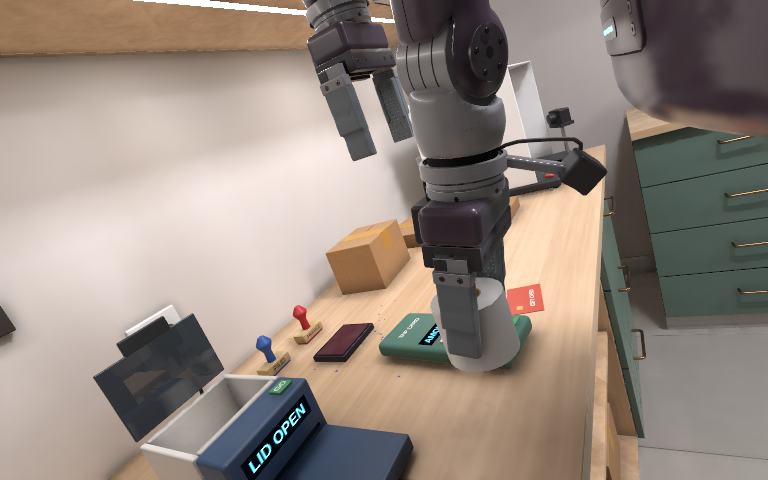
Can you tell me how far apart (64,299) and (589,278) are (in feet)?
2.546

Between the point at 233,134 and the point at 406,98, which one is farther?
the point at 406,98

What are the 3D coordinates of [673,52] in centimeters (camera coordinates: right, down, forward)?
(8.2, -5.3, 11.4)

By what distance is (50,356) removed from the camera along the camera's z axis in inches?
21.63

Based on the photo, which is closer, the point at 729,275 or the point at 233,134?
the point at 233,134

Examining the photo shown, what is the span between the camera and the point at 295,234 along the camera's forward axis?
0.967m

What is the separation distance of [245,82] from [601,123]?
1.805 meters

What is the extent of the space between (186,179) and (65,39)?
26.4 cm

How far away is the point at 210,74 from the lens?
2.752 feet

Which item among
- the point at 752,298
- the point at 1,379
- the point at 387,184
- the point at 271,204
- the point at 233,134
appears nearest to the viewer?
the point at 1,379

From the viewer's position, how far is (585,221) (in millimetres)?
843

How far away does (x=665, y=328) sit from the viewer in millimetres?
1743

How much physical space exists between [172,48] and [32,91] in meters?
0.248

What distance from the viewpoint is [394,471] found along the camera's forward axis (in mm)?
395

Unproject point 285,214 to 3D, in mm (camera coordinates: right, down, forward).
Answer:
(-232, -60, 950)

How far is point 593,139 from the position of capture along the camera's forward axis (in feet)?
6.779

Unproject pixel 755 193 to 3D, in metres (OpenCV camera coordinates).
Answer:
(1.254, -0.157, 1.360)

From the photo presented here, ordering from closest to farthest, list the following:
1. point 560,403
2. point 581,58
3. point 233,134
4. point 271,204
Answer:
point 560,403 < point 233,134 < point 271,204 < point 581,58

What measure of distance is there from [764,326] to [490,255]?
1.892m

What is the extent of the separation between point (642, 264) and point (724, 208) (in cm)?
79.9

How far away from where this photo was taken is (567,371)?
1.499 ft

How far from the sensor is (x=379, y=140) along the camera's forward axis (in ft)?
4.461

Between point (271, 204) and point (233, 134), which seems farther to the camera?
point (271, 204)
